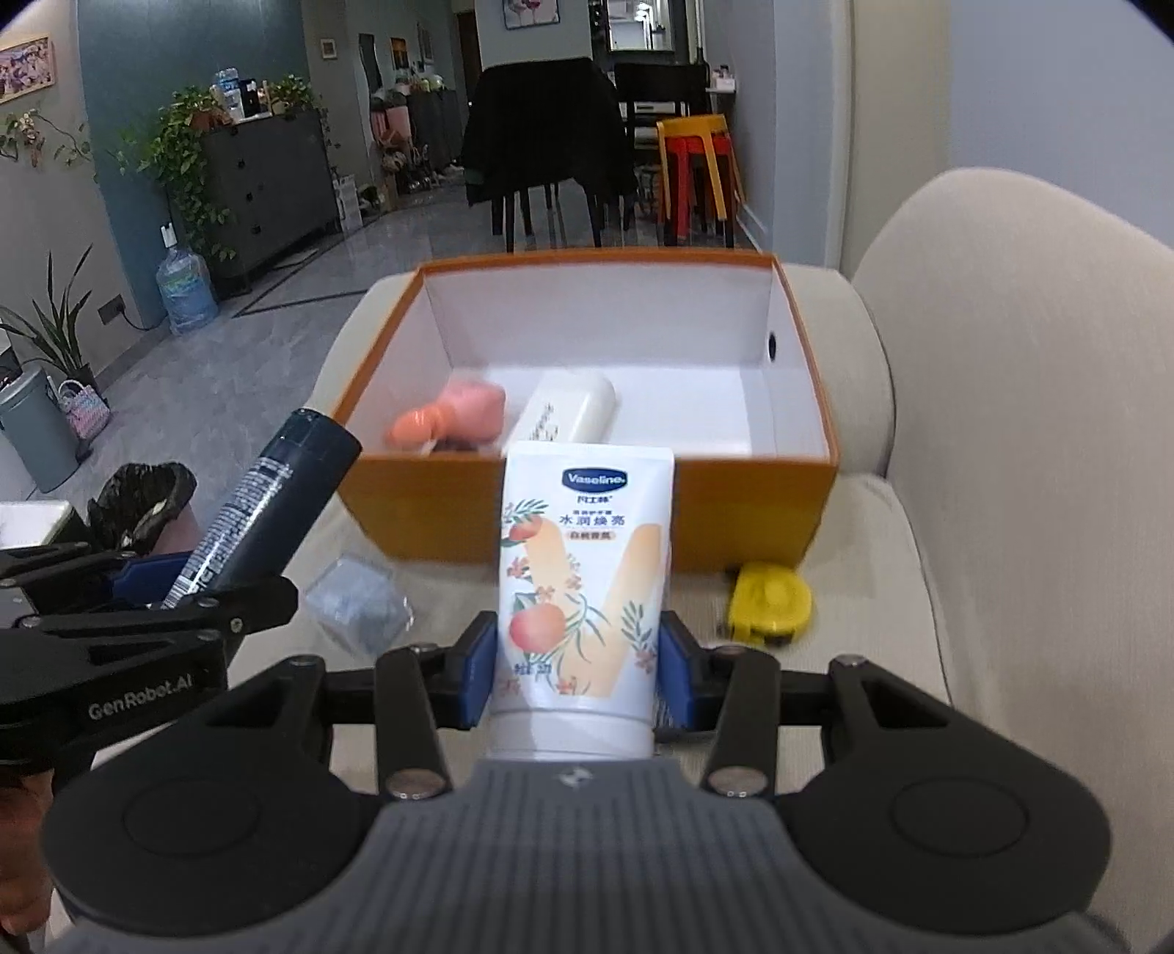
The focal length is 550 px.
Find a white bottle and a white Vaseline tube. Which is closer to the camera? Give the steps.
White bottle: pixel (569, 412), depth ≈ 41.5 cm
White Vaseline tube: pixel (584, 580), depth ≈ 12.5 cm
Compare the depths: 12.5 < 41.5
Closer to the camera: white Vaseline tube
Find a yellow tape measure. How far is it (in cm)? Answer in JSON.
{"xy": [771, 602], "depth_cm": 30.0}
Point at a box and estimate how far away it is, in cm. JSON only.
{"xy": [587, 293], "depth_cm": 42.0}
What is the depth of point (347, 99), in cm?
323.9
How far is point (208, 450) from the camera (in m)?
1.265
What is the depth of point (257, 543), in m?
0.170
